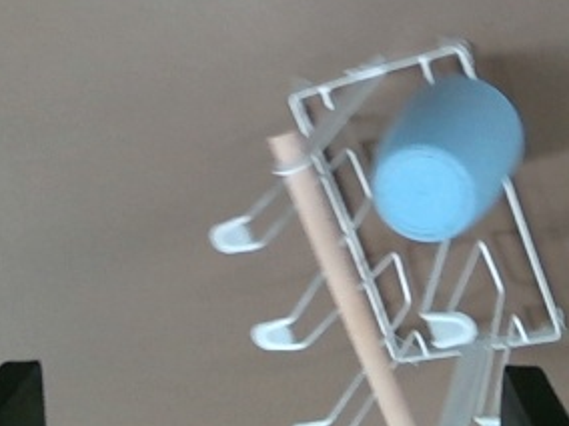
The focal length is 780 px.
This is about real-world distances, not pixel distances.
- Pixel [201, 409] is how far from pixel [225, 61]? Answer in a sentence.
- Pixel [225, 61] and pixel [201, 409] are 34.2cm apart.
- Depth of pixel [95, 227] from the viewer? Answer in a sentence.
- The range from the camera to pixel [95, 227] is 70.3cm.
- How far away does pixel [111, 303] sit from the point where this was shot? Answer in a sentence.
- The camera is separated from pixel [111, 303] by 73.5cm.
